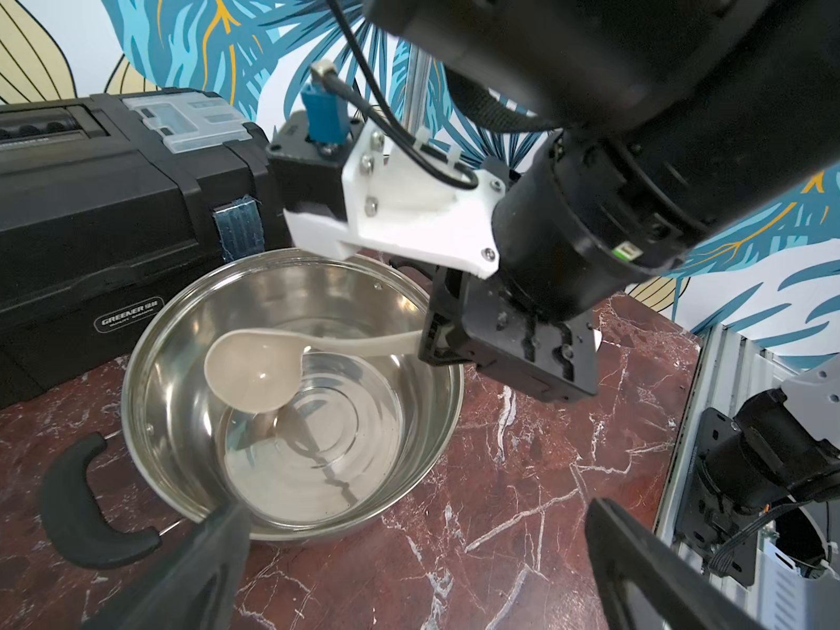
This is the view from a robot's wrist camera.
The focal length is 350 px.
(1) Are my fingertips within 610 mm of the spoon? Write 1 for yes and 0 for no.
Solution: 1
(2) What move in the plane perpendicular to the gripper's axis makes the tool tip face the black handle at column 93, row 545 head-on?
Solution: 170 mm left / 98 mm down
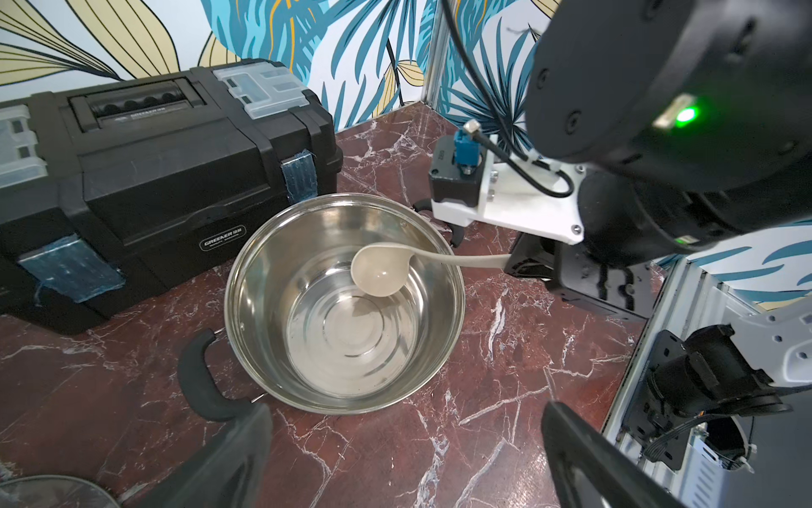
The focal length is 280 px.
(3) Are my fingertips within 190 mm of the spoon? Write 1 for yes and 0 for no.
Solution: 0
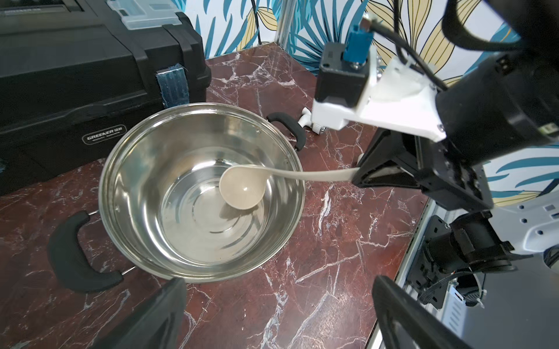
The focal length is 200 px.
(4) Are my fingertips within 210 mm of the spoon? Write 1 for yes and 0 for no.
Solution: 0
